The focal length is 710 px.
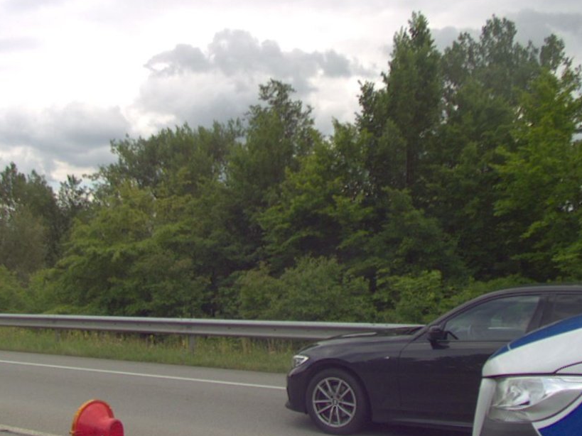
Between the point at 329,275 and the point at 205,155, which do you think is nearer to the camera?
the point at 329,275

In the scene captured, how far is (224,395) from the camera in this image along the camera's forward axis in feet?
30.2

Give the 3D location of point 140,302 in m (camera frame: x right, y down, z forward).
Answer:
(-4.19, 2.27, 19.34)

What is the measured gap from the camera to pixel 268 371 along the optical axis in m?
11.6

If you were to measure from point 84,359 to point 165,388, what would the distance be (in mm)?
4428

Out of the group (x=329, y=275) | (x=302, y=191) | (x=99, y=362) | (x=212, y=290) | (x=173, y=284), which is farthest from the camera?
(x=212, y=290)

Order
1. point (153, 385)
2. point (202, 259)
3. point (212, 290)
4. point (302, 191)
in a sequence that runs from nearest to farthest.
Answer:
point (153, 385) < point (302, 191) < point (202, 259) < point (212, 290)

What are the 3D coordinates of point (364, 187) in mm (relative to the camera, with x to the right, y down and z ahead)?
(1917, -776, 19211)

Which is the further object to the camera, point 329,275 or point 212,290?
point 212,290

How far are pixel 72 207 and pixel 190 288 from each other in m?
61.6

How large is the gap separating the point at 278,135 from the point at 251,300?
6126 mm

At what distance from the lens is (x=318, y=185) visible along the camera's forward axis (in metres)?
18.3

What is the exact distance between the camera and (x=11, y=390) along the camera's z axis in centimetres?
960

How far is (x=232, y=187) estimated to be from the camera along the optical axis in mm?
22895

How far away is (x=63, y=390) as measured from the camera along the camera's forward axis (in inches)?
381

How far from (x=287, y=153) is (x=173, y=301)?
5731 millimetres

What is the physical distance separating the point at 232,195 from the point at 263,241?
170 centimetres

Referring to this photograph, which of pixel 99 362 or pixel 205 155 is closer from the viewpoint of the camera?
pixel 99 362

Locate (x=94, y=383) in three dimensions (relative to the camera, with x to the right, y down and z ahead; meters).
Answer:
(-2.95, 2.41, 10.28)

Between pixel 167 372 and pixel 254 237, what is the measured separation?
1094cm

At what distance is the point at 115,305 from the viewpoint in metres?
20.1

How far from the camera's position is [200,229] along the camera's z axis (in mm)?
24373

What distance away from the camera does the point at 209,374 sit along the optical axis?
1139 cm
